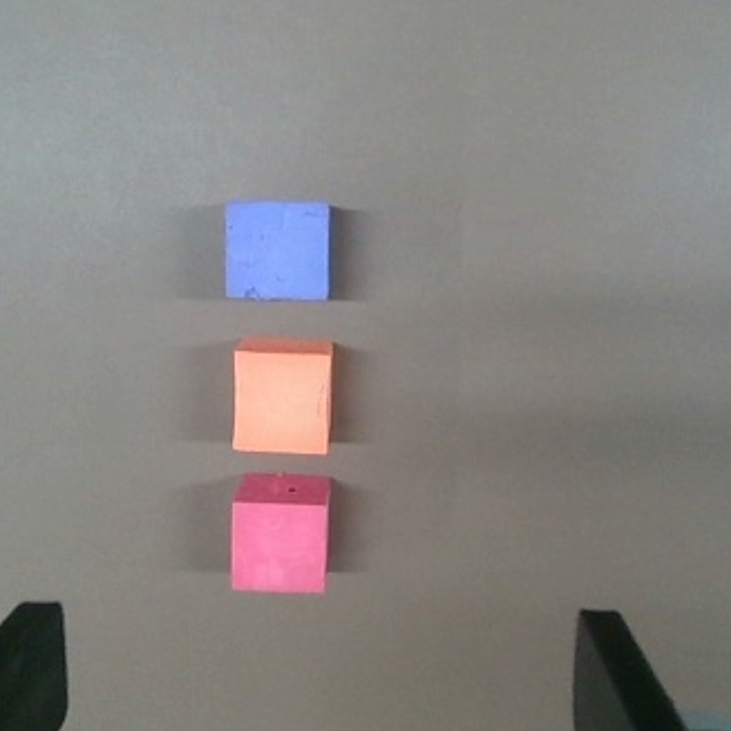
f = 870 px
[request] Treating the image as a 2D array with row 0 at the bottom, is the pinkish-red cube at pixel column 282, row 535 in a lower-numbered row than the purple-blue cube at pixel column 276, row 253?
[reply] Yes
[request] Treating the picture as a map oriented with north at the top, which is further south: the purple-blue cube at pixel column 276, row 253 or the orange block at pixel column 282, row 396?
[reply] The orange block
